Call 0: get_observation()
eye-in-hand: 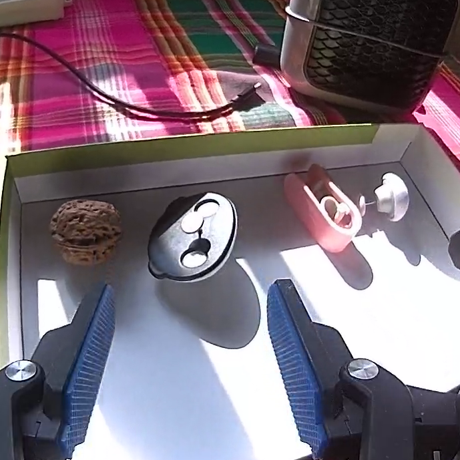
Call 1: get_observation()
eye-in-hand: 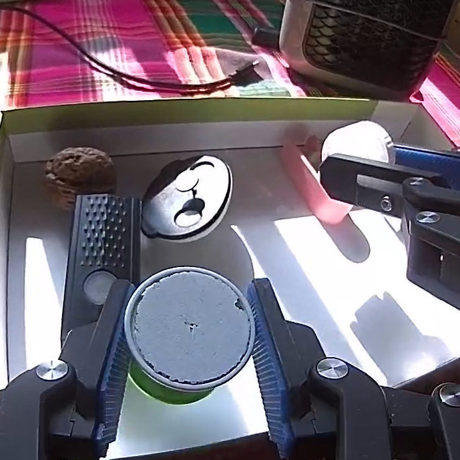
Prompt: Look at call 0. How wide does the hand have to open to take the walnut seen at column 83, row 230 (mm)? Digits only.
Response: 31

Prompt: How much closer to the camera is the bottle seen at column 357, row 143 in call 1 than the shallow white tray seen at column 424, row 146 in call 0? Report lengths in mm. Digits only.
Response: 64

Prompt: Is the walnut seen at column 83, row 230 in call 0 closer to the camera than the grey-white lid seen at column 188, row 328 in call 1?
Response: No.

